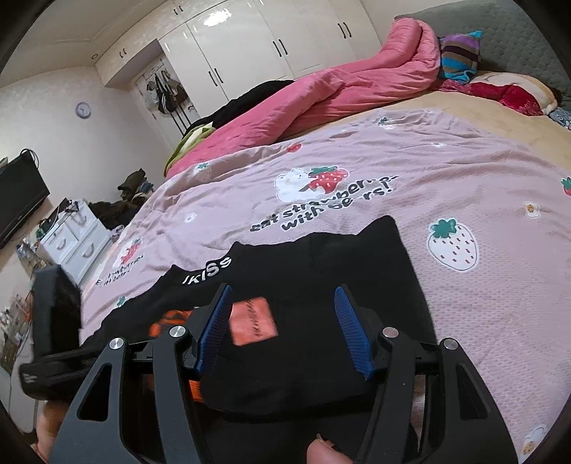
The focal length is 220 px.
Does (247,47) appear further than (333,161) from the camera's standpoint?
Yes

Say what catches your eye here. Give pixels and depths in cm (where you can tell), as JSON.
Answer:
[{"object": "orange tag", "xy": [253, 321], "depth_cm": 21.4}, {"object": "round wall clock", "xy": [83, 109]}, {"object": "pink quilt", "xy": [339, 85], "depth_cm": 75.0}, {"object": "red-and-cream cushion", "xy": [514, 93]}]

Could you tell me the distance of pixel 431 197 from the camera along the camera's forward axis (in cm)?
24.0

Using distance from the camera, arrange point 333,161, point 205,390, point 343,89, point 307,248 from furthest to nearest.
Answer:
1. point 343,89
2. point 333,161
3. point 307,248
4. point 205,390

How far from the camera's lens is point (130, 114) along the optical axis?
221.4cm

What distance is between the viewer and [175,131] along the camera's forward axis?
2.765m

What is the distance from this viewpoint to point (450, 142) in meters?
0.314

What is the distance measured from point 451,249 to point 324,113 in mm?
758

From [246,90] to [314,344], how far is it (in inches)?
102.94

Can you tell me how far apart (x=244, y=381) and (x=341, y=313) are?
124mm

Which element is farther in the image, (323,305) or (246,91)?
(246,91)

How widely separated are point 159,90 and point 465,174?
3498mm

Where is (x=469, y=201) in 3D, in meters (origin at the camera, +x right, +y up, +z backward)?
(0.239, 0.043, -0.204)

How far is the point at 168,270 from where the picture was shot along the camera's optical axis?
0.345 m

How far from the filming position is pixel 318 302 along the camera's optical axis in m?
0.196

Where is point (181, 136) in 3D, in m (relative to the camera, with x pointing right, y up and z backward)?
(-1.556, 1.488, -2.844)

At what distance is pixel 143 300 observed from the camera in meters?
0.319

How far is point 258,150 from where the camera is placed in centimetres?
66.5
